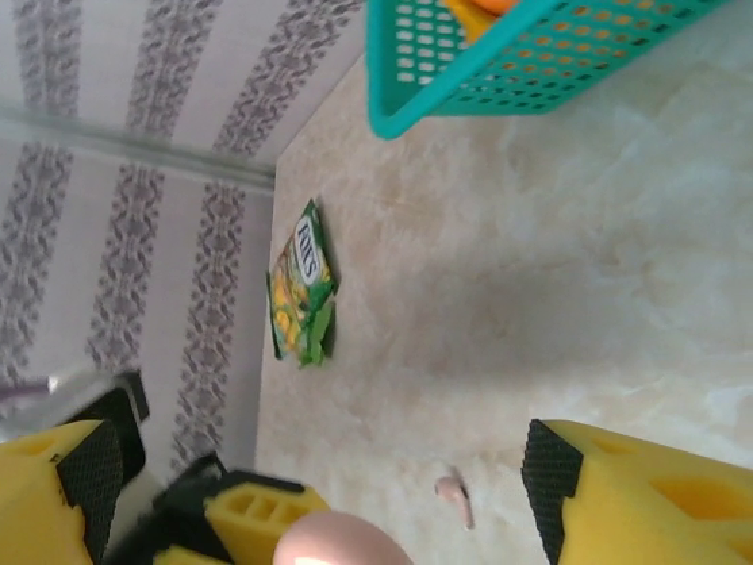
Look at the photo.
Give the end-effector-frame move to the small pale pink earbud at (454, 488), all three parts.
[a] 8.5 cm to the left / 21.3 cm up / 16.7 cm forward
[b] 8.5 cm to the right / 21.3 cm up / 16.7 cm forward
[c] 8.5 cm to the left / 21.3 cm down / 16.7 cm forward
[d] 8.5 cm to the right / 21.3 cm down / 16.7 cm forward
d
